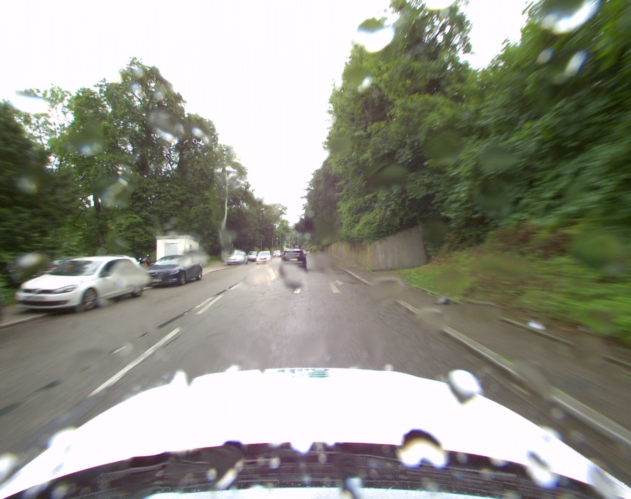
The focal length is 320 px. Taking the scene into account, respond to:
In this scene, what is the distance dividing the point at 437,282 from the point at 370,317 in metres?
4.35

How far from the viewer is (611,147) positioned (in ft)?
19.7

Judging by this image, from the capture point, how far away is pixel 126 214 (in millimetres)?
33761

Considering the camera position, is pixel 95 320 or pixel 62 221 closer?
pixel 95 320

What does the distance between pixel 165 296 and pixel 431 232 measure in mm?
12487

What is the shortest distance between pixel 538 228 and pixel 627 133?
234 centimetres

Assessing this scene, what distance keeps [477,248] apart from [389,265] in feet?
27.2

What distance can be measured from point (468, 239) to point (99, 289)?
13.5 meters

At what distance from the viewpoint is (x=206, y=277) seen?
66.3 feet

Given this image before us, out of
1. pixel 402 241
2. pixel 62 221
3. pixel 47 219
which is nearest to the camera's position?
pixel 47 219

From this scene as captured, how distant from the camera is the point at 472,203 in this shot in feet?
36.7

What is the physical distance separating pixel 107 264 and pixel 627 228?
12.7 m

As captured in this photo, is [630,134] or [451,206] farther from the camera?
[451,206]

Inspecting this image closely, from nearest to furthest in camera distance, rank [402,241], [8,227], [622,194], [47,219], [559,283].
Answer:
[559,283]
[622,194]
[8,227]
[47,219]
[402,241]

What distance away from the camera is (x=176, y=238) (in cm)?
2919

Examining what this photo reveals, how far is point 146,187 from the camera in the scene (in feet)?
107

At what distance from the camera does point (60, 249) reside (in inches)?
464

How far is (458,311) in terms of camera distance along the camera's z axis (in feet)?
23.3

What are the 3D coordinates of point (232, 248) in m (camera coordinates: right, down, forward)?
(-12.35, -0.21, 47.08)

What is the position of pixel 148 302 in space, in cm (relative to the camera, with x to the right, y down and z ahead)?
(-536, 165, 1002)

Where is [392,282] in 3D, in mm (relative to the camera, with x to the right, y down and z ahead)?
(3066, 1293, 13160)

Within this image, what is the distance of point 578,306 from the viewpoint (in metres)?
4.85

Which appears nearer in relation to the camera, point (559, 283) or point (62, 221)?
point (559, 283)
